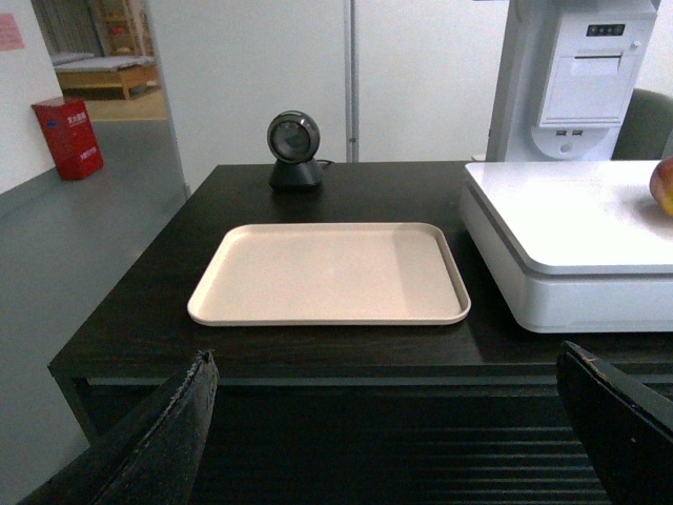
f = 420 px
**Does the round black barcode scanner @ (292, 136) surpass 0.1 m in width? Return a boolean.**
false

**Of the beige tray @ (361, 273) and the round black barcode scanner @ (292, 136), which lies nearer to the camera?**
the beige tray

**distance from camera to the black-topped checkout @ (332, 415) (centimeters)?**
40.5 cm

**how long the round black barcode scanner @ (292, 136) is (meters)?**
0.134 m

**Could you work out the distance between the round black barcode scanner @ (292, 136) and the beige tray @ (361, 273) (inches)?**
13.0 in

